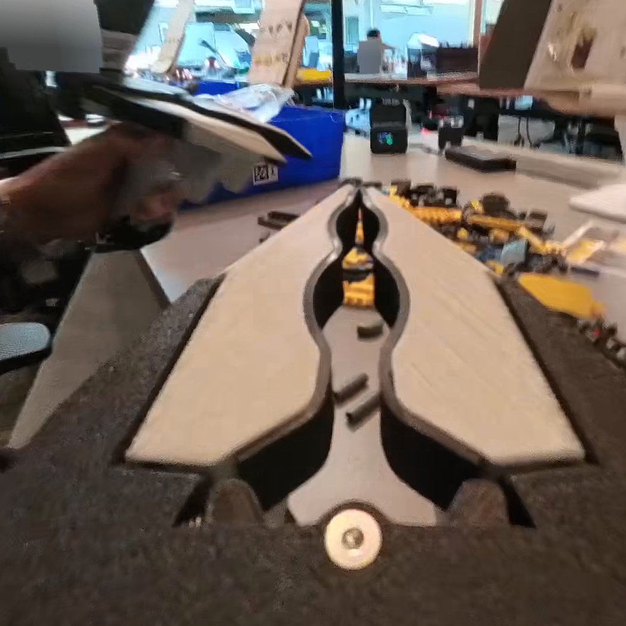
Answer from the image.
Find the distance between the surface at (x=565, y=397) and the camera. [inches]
Approx. 3 inches.
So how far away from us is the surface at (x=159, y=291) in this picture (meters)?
Approx. 0.44 meters.
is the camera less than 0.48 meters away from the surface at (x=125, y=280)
Nope.
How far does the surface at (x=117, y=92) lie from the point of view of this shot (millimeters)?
Approx. 309 millimeters.
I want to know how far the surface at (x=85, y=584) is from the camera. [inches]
Approx. 2 inches.
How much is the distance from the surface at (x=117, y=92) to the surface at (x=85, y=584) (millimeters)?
Approx. 323 millimeters.
